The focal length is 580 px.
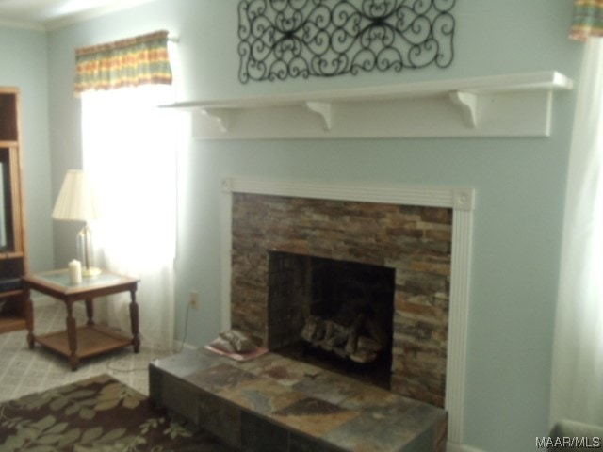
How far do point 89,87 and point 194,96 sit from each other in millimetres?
1024

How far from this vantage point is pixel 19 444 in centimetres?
262

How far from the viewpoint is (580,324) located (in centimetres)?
204

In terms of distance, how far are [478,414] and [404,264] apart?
2.24 feet

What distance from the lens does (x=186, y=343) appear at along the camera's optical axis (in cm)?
366

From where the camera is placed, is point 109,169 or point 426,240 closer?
point 426,240

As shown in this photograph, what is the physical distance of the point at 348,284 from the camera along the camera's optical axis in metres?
3.22

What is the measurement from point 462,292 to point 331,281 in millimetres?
1049

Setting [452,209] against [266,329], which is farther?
[266,329]

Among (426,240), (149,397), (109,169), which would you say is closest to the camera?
(426,240)

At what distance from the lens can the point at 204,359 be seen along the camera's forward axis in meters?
2.92

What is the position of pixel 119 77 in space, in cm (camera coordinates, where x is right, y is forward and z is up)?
(-116, 369, 94)

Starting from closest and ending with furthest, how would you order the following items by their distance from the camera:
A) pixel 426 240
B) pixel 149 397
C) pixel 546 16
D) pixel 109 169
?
pixel 546 16 → pixel 426 240 → pixel 149 397 → pixel 109 169

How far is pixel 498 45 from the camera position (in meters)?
2.18

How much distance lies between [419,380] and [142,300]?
6.66 feet

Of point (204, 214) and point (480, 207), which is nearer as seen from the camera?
point (480, 207)

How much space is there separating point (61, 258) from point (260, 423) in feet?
9.79

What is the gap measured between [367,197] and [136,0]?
211 centimetres

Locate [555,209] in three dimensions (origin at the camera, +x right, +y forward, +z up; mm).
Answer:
(927, 2119, 60)

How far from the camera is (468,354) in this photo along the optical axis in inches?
93.4

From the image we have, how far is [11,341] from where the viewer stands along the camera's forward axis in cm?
390

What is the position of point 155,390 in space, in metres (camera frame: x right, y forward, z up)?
(-0.72, 2.88, -0.81)

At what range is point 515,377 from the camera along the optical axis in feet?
7.42
